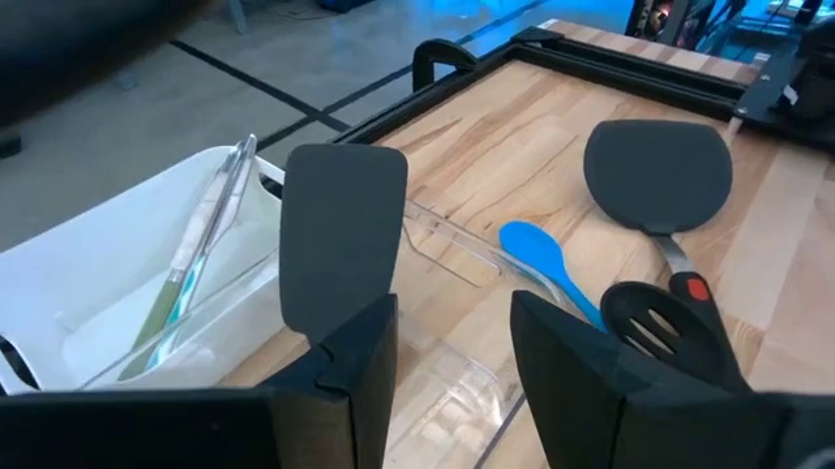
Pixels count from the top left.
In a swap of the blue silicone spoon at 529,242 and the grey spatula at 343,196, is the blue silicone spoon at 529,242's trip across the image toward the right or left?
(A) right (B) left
(B) left

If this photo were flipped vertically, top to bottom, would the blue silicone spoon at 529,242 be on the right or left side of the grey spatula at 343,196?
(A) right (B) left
(A) right

